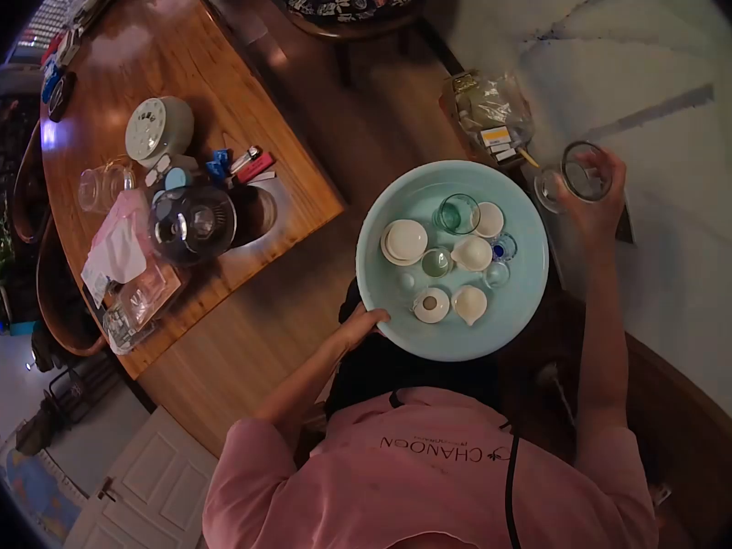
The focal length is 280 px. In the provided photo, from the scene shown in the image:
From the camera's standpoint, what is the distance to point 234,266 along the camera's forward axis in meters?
0.47

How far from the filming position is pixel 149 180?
35.0 centimetres

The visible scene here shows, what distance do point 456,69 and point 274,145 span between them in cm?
99.3

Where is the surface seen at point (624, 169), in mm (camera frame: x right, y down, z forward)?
(295, -122, 202)

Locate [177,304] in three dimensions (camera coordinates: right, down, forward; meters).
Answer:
(-0.390, 0.062, 0.487)

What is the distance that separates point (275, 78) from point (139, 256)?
1.17 meters

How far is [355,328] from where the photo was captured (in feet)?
1.62

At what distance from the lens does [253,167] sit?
0.41 m

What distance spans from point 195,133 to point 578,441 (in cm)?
81.3

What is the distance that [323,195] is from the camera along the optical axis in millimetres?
432

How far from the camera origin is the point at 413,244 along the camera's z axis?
0.57m

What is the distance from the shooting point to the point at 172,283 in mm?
393

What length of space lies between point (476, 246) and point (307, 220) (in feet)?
1.30

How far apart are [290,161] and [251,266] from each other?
0.19 meters

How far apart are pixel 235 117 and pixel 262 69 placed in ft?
3.46

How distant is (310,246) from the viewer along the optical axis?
1274 mm

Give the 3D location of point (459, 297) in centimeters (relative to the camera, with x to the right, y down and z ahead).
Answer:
(20.0, 5.1, 58.1)

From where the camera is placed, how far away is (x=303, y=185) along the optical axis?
0.43m
